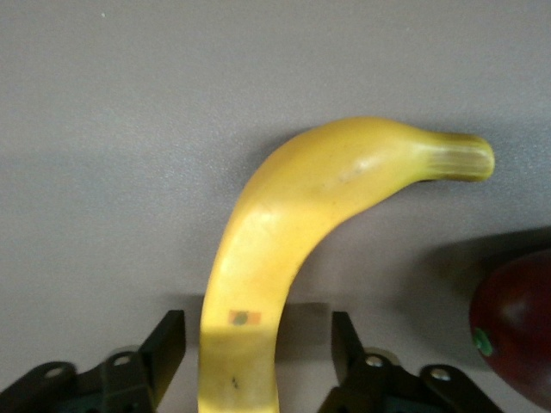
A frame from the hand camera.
How far is the banana at column 284, row 224 from the surface at column 137, row 190?
Answer:
Around 8 centimetres, point to point.
Estimate depth: the dark red fruit at column 516, row 336.
Answer:
11 centimetres, roughly.
Who's farther from the camera here, the banana at column 284, row 224 or the surface at column 118, row 206?
Answer:
The surface at column 118, row 206.
